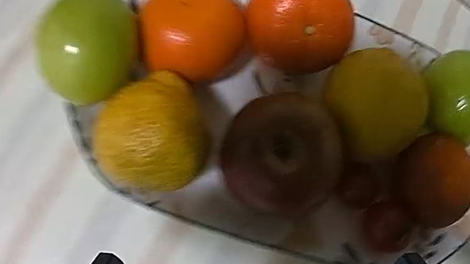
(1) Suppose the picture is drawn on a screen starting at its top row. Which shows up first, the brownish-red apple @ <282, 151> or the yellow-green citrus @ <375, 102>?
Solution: the yellow-green citrus
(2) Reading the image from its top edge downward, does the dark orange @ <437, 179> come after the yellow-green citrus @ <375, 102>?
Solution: yes
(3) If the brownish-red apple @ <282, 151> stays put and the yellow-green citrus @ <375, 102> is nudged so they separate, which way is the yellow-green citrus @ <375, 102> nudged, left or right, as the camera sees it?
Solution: right
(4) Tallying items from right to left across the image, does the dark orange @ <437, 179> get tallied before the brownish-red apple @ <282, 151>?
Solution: yes
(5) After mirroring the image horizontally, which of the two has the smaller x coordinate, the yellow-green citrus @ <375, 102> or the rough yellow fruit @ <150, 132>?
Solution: the yellow-green citrus
